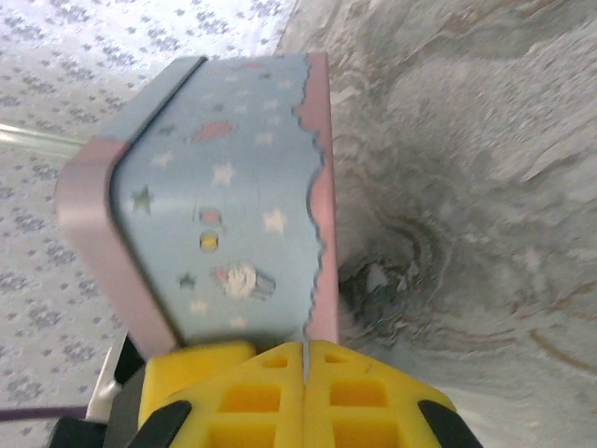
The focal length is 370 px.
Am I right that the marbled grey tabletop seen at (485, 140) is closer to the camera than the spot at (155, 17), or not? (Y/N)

Y

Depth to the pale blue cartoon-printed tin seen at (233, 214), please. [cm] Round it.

10 centimetres

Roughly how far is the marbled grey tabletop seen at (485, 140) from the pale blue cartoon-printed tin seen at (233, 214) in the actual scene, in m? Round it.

0.13 metres

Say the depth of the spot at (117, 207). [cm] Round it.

10 centimetres

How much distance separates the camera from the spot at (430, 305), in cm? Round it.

19 centimetres

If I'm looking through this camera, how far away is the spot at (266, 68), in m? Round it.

0.16 metres

